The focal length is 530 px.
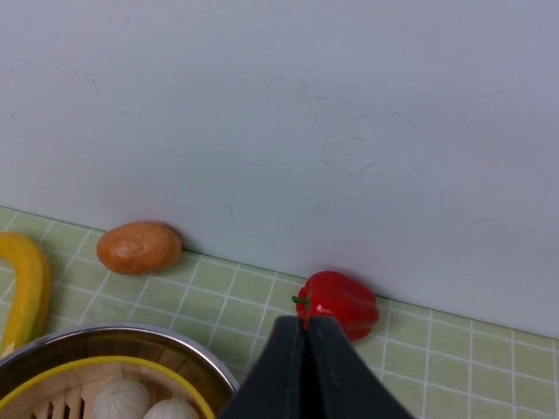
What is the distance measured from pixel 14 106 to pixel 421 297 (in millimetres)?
488

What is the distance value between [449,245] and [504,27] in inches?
9.70

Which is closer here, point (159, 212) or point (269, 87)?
point (269, 87)

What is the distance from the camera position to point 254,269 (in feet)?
2.136

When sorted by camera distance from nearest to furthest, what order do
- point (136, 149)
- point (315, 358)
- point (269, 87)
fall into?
point (315, 358), point (269, 87), point (136, 149)

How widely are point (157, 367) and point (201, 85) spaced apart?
0.846 ft

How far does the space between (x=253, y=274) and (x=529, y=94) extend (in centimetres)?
37.5

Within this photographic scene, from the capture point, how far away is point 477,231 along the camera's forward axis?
509mm

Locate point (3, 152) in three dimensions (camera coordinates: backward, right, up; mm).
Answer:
(-597, -307, 64)

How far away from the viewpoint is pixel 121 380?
48.1cm

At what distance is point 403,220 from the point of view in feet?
1.725

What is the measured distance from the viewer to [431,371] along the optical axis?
0.585 m

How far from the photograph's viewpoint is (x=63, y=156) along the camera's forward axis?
57.7cm

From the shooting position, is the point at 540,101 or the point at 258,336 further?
the point at 258,336

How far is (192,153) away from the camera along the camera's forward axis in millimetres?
525

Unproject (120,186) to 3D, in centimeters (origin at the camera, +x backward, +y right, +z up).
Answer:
(-59.6, -17.8, 2.6)

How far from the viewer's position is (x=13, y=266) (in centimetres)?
59.0

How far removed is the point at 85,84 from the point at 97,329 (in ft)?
0.748

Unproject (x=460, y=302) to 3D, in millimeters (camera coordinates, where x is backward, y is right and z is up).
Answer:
(-617, 213, -110)

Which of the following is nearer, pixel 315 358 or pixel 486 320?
pixel 315 358

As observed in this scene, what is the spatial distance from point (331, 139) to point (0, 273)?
42.5cm

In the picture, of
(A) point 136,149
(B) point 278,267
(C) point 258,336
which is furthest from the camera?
(B) point 278,267

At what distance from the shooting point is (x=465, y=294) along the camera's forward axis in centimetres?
60.1
